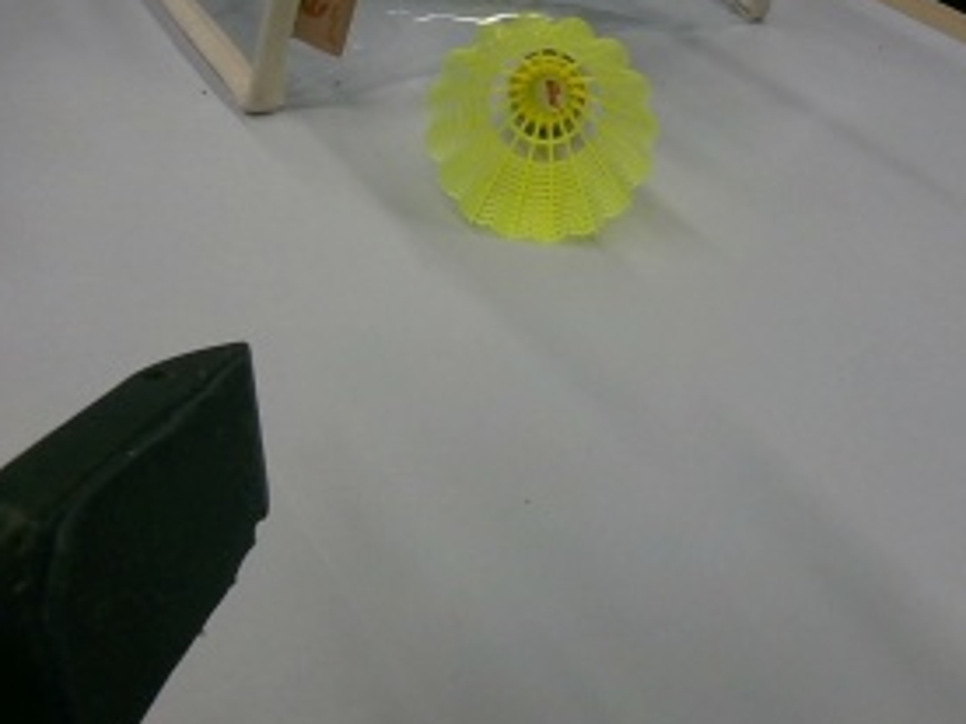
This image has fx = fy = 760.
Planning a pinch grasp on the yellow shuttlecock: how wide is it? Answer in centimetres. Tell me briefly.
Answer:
I'd estimate 6.4 cm.
